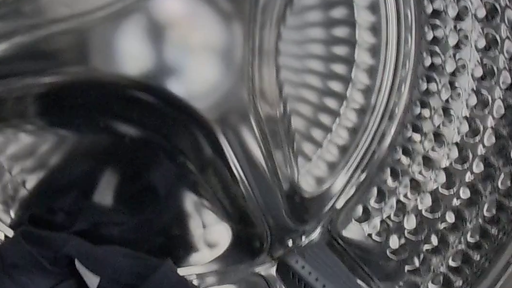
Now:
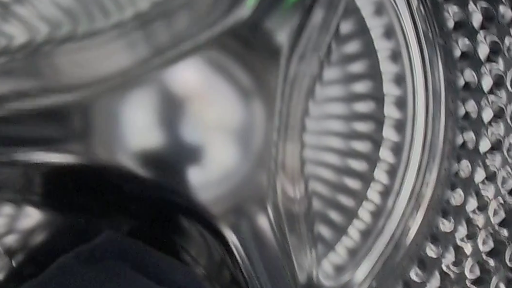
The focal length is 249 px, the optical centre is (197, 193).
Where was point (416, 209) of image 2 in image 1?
[389, 125]
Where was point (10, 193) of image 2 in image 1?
[19, 121]
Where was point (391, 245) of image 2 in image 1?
[367, 157]
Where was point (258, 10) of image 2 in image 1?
out of view
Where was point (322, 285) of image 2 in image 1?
[304, 191]
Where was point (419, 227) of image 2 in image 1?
[392, 140]
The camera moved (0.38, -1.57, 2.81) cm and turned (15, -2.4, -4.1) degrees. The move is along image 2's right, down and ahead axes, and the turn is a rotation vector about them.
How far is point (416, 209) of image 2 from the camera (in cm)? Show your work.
In image 1: (389, 125)
Lens distortion: too large to triangulate
Depth ≈ 20.3 cm
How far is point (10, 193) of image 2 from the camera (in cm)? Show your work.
In image 1: (19, 121)
Lens distortion: too large to triangulate
Depth ≈ 14.2 cm
